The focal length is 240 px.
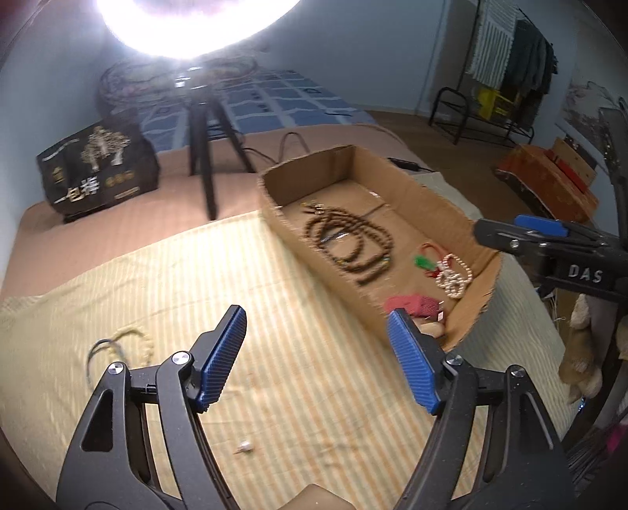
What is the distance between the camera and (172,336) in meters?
0.196

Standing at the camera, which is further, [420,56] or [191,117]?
[420,56]

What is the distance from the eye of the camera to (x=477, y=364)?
0.648ft

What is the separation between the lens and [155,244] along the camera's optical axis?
0.261m

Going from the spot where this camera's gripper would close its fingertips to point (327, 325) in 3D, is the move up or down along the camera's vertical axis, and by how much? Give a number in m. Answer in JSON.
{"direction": "down", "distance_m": 0.040}

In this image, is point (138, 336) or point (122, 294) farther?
point (122, 294)

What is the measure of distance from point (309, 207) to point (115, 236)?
29.1cm

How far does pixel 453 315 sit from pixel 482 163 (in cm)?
167.0

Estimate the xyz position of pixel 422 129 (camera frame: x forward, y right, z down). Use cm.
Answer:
(155.9, 82.0, -90.3)

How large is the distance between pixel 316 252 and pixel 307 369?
10.3cm

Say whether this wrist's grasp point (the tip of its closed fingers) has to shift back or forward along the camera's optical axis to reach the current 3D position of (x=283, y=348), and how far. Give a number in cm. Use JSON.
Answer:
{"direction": "forward", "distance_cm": 7.3}

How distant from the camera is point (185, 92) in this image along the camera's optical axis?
0.224m

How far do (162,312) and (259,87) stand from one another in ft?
3.134

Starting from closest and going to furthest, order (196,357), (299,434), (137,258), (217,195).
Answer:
(196,357) → (299,434) → (137,258) → (217,195)

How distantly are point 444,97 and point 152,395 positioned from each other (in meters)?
2.363

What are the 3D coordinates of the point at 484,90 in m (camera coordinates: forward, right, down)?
(1.314, 1.419, -1.316)

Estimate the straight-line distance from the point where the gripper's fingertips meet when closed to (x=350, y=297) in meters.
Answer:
0.082

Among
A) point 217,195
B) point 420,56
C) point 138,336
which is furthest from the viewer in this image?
point 420,56

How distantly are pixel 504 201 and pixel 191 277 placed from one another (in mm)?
1521

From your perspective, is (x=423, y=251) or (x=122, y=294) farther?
(x=423, y=251)

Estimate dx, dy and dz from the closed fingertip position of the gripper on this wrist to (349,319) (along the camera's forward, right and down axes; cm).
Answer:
(9.8, 3.5, 3.5)

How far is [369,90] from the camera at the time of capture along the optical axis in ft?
4.998

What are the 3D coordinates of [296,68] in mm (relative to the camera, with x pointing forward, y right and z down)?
(1249, -119, -1161)

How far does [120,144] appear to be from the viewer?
0.257m

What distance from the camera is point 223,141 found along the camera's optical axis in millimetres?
448

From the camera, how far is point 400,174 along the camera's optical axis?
0.300 m

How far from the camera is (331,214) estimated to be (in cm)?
29.6
